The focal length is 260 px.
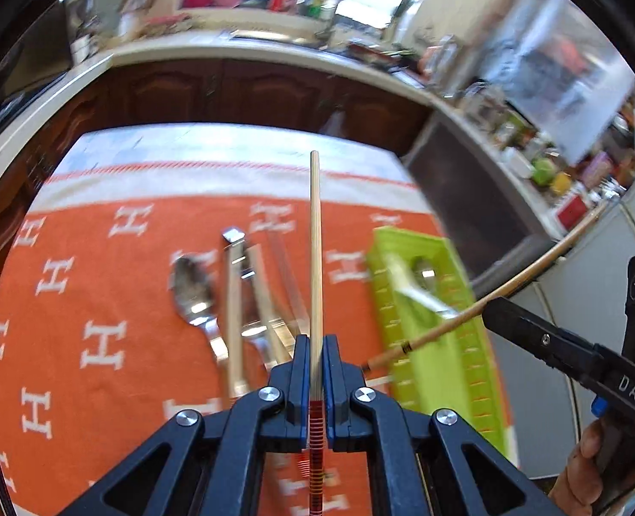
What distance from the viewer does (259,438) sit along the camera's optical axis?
2.44 inches

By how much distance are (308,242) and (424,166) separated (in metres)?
0.767

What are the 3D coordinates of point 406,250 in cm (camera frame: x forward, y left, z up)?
(32.7, -11.4, 1.1)

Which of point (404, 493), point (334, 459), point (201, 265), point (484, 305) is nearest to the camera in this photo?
point (404, 493)

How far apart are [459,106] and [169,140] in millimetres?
1042

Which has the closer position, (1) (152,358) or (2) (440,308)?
(1) (152,358)

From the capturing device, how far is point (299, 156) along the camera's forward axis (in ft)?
1.387

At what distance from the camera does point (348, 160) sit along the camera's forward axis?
463 millimetres

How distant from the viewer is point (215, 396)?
0.600ft

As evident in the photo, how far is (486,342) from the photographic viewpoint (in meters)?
0.245

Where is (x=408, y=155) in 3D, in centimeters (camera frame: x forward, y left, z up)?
(95.8, -36.3, 41.3)

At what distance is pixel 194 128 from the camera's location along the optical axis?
0.396m

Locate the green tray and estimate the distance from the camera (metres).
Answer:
(478, 372), 0.241 metres

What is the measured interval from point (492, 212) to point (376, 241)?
55.6 cm

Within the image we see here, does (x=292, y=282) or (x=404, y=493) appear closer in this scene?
(x=404, y=493)

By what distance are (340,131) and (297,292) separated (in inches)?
30.09

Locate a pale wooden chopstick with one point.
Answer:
(316, 252)

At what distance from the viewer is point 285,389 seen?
81 mm

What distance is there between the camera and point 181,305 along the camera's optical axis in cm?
20.7
